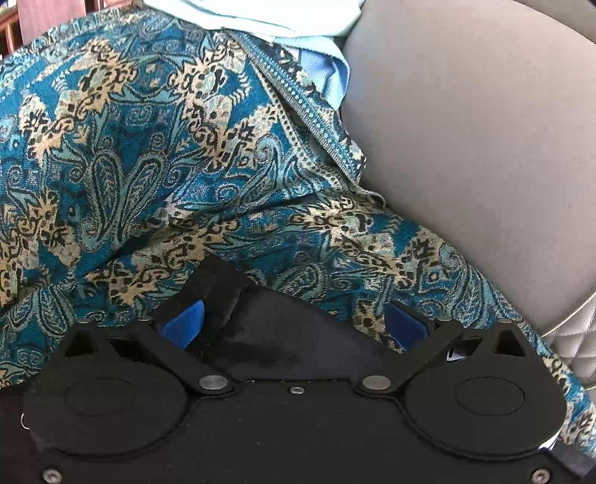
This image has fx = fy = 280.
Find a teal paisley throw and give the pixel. <149, 156>
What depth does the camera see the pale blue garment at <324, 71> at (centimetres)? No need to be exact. 22
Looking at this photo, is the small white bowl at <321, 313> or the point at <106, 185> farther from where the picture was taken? Not found.
